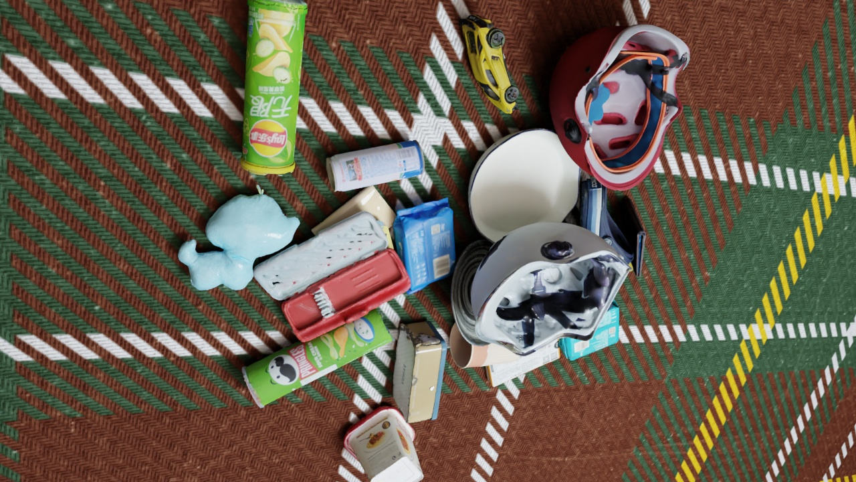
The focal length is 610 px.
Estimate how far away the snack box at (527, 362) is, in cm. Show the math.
Edges: (488, 377), (559, 352)
Actual span ≈ 14.6 cm
Span in the image = sqrt((559 - 488)^2 + (377 - 352)^2) = 75 px
Depth = focal length * actual span / span in the image = 610 * 14.6 / 75 = 118.7 cm
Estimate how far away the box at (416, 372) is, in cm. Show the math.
Edges: (424, 321), (413, 422)
Actual span ≈ 17.9 cm
Span in the image = sqrt((424 - 413)^2 + (422 - 321)^2) = 102 px
Depth = focal length * actual span / span in the image = 610 * 17.9 / 102 = 107.0 cm
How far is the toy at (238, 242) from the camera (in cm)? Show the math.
Edges: (193, 286), (277, 202)
Actual span ≈ 16.7 cm
Span in the image = sqrt((277 - 193)^2 + (286 - 202)^2) = 119 px
Depth = focal length * actual span / span in the image = 610 * 16.7 / 119 = 85.6 cm
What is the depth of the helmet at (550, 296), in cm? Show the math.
Edges: (471, 283), (624, 282)
Actual span ≈ 24.3 cm
Span in the image = sqrt((624 - 471)^2 + (283 - 282)^2) = 153 px
Depth = focal length * actual span / span in the image = 610 * 24.3 / 153 = 96.9 cm
